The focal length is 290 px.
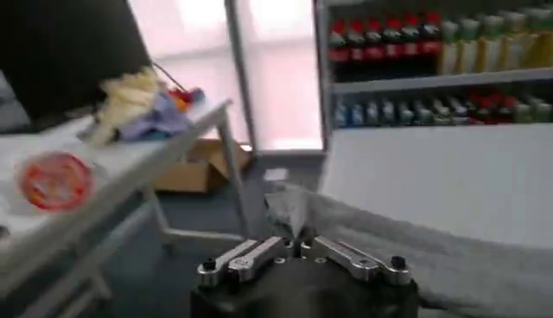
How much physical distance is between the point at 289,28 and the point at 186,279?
62.93 inches

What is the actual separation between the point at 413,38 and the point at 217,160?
135.7 cm

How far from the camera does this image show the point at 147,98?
78.7cm

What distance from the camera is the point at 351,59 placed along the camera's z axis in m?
1.246

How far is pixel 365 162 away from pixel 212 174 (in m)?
1.585

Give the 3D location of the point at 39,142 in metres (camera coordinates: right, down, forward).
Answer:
(-0.725, -0.062, 0.861)

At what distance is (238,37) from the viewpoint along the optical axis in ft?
6.398

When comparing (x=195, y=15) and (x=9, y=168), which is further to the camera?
(x=195, y=15)

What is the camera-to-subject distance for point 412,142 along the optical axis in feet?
1.693

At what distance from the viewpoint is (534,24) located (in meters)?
1.056

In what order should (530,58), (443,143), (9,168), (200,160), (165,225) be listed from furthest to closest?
(200,160), (165,225), (530,58), (9,168), (443,143)

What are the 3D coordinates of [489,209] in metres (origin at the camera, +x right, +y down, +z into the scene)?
(0.249, 0.055, 0.332)

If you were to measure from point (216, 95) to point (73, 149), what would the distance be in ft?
5.057

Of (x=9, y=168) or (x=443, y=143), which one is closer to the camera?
(x=443, y=143)

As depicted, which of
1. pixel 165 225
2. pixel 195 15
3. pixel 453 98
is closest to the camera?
pixel 453 98

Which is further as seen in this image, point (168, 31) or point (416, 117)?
point (168, 31)

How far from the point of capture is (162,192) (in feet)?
6.890

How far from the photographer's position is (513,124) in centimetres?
117.8

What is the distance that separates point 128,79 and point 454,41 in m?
1.217

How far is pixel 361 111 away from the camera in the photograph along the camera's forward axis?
1.388 metres

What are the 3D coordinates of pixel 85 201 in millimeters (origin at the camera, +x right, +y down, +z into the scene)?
(-345, 70, 508)

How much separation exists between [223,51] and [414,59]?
1314 millimetres

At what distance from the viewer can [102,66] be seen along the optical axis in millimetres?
852
